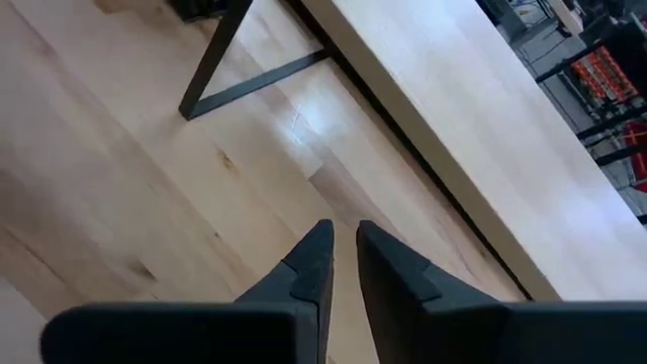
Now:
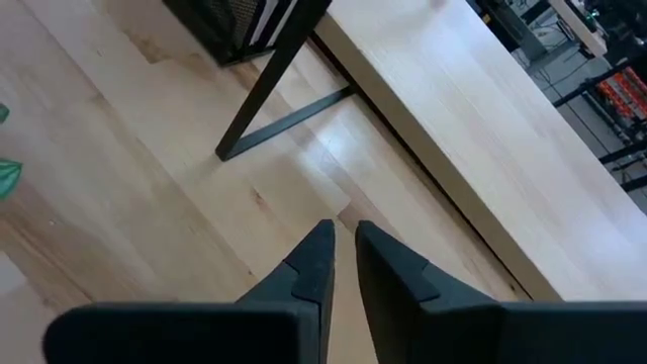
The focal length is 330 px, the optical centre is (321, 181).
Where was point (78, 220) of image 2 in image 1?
[22, 178]
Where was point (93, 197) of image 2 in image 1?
[40, 154]
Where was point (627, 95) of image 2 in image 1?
[600, 76]
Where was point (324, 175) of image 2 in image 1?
[298, 142]
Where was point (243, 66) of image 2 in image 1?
[208, 21]
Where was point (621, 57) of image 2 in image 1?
[596, 38]
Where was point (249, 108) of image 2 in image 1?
[211, 59]
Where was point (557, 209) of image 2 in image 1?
[526, 165]
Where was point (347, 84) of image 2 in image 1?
[321, 47]
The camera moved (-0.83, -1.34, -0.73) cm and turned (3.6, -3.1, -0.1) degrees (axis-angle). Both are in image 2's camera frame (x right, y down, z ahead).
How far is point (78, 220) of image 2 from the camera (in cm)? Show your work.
In image 1: (22, 178)
Lens distortion: small
Without the rotation = (22, 178) rotated by (-3.6, 3.1, 0.1) degrees = (53, 198)
Shift in x = 53 - 78 = -25 px
Pixels from centre = 53 - 321 = -268 px
Depth = (focal length * move right - pixels from centre * move ahead) / shift = (330 * (-0.83) - (-268) * (-0.73)) / (-25) = (-273.9 - 195.64) / (-25) = -469.54 / (-25) = 18.8 cm
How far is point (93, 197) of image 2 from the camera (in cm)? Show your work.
In image 1: (40, 154)
Lens distortion: small
Without the rotation = (40, 154) rotated by (-3.6, 3.1, 0.1) degrees = (70, 175)
Shift in x = 70 - 93 = -23 px
Pixels from centre = 70 - 321 = -251 px
Depth = (focal length * move right - pixels from centre * move ahead) / shift = (330 * (-0.83) - (-251) * (-0.73)) / (-23) = (-273.9 - 183.23) / (-23) = -457.13 / (-23) = 19.9 cm
